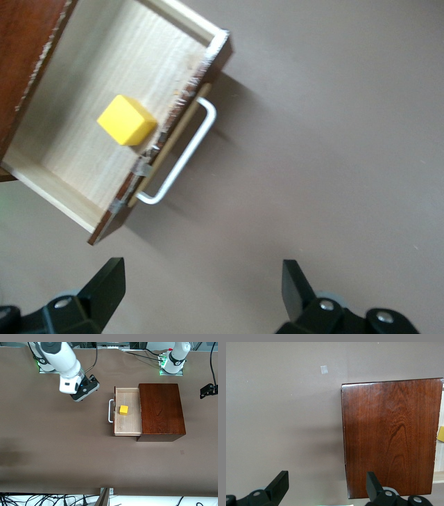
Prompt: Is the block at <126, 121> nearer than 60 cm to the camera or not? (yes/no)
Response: yes

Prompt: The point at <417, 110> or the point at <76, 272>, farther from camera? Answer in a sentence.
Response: Of the two, the point at <417, 110> and the point at <76, 272>, the farther is the point at <76, 272>.

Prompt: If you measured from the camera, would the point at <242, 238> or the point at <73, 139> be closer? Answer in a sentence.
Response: Between the point at <242, 238> and the point at <73, 139>, the one that comes first in depth is the point at <73, 139>.

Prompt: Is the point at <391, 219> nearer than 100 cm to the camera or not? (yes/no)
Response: yes

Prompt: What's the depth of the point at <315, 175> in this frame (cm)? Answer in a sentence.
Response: The point at <315, 175> is at a depth of 46.8 cm.

